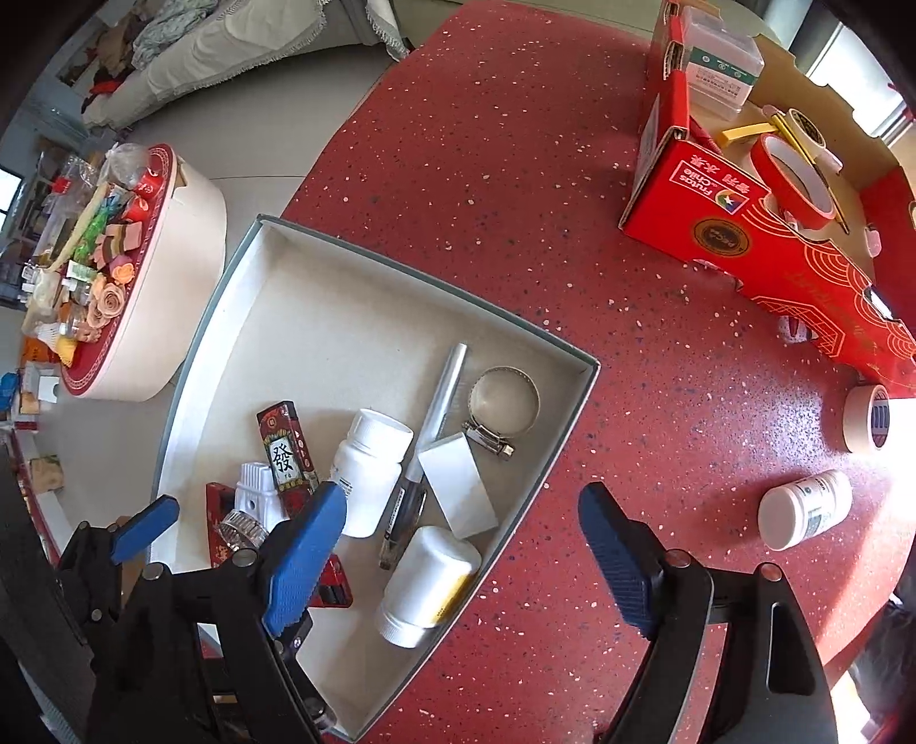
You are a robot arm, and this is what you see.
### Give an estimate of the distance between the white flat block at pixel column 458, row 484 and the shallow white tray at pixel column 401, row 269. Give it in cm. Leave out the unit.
10.6

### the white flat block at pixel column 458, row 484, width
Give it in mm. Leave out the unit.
24

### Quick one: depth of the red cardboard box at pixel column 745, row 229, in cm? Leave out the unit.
11.4

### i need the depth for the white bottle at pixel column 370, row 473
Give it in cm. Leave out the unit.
15.3

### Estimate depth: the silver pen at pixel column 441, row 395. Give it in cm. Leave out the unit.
17.5

